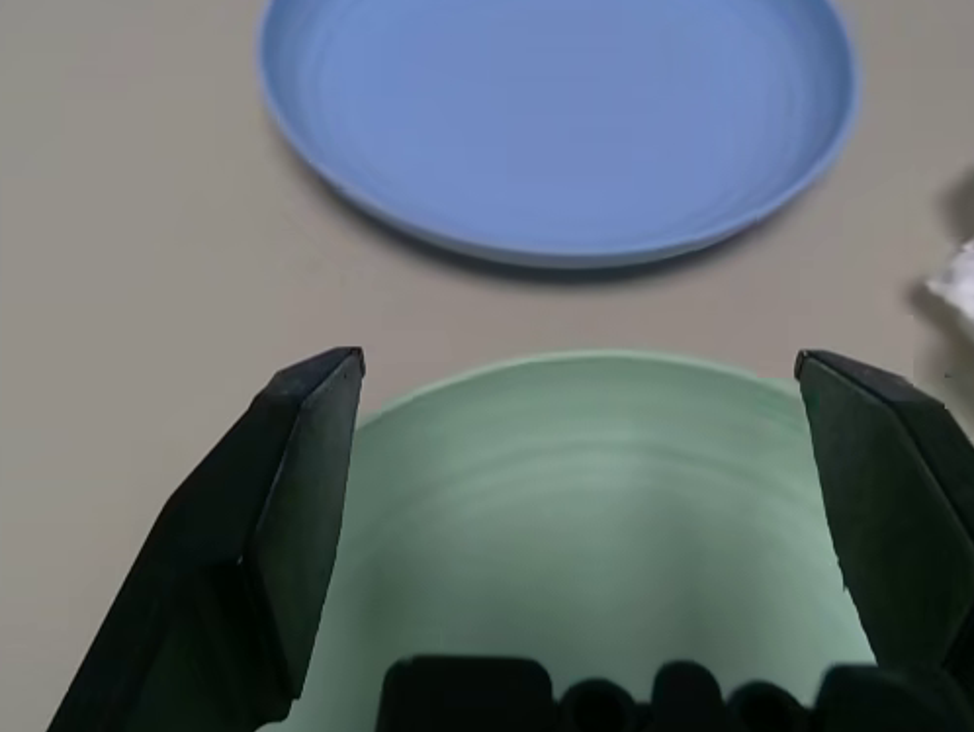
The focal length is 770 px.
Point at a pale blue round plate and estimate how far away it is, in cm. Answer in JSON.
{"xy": [542, 73], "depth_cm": 26.3}
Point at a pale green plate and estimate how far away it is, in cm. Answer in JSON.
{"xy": [591, 513], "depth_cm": 17.9}
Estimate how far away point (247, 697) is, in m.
0.08
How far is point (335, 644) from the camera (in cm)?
16.1
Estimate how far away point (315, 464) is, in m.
0.10
